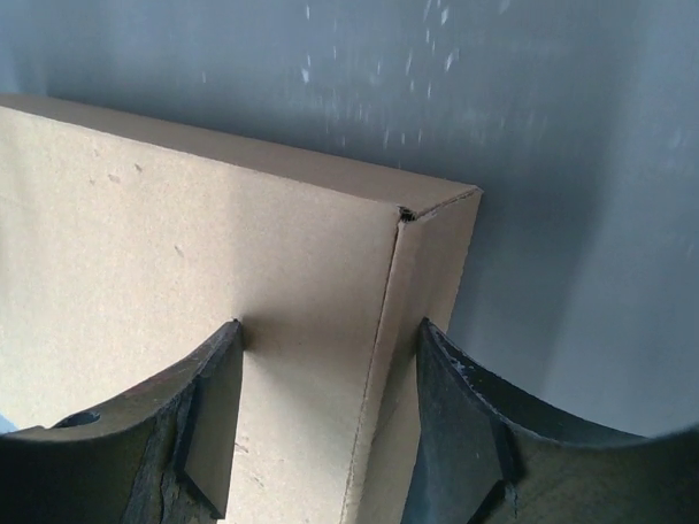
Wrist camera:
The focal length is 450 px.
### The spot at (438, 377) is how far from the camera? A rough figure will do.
Around 11 centimetres.

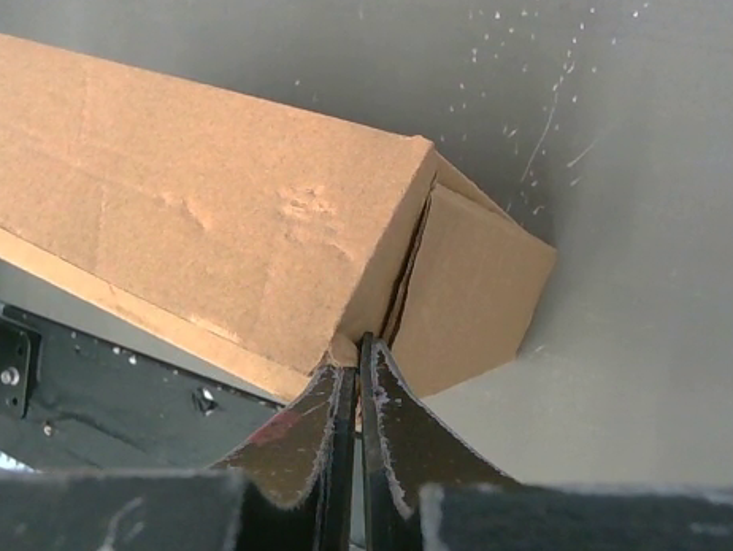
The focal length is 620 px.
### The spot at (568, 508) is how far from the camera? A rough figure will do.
Around 3 centimetres.

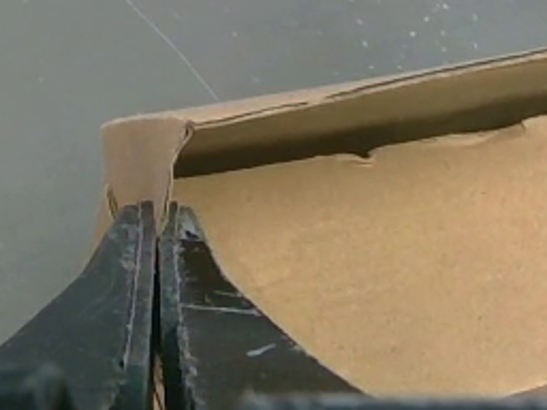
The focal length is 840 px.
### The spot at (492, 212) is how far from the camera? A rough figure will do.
Around 19 centimetres.

